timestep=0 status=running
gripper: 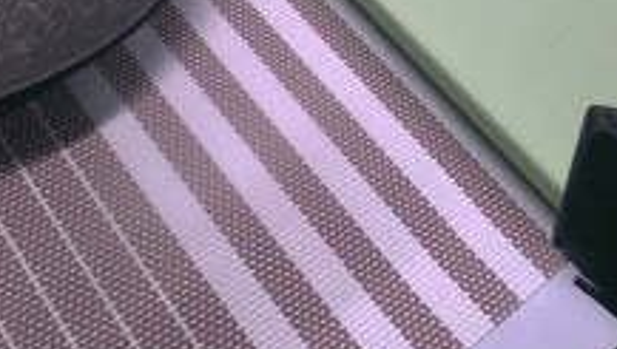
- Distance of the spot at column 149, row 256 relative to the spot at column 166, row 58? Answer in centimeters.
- 6.7 centimeters
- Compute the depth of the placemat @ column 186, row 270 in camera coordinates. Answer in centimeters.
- 16.6 centimeters
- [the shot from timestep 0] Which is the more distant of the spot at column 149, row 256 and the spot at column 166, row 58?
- the spot at column 166, row 58
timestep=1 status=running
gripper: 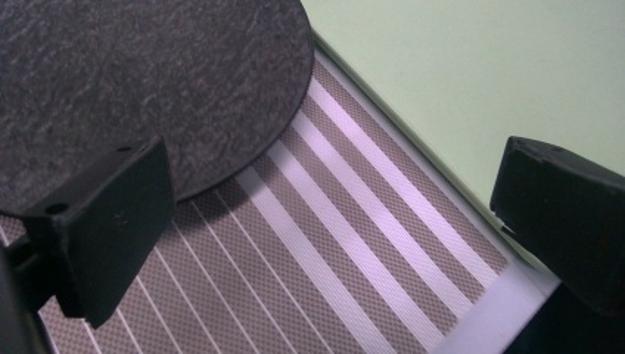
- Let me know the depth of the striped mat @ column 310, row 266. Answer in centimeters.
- 16.1 centimeters
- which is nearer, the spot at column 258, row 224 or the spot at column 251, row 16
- the spot at column 258, row 224
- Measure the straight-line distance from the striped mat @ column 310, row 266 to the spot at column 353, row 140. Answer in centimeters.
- 7.8 centimeters
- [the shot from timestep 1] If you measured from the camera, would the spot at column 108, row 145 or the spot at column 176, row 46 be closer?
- the spot at column 108, row 145
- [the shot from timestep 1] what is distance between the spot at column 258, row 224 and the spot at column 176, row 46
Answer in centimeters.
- 12.3 centimeters
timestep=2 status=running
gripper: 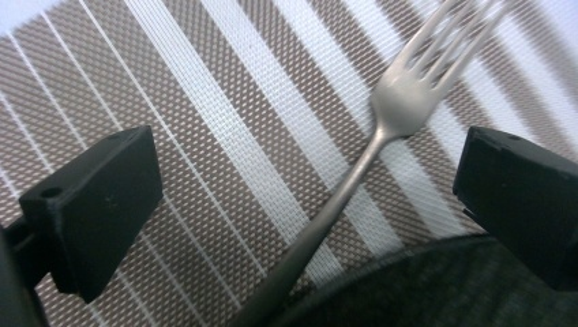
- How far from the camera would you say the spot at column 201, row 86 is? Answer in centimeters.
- 10.0 centimeters
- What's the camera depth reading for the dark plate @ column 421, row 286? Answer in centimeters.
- 8.7 centimeters
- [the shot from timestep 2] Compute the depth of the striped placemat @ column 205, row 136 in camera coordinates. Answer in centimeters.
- 9.9 centimeters
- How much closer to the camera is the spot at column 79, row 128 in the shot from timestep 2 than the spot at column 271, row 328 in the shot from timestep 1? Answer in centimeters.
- 5.3 centimeters
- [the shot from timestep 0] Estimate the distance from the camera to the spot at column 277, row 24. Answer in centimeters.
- 21.0 centimeters
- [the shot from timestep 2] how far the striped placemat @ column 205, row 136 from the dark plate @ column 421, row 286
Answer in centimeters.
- 8.2 centimeters
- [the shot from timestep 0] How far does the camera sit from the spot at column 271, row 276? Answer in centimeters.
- 17.1 centimeters
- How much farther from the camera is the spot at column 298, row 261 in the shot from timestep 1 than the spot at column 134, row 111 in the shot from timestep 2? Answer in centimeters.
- 6.4 centimeters
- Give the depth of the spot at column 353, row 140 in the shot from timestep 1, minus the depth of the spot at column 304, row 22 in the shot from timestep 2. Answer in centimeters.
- 8.7 centimeters
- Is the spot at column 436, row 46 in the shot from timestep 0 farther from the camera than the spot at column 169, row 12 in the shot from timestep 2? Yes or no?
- yes
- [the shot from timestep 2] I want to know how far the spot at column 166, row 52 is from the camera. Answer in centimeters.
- 10.0 centimeters
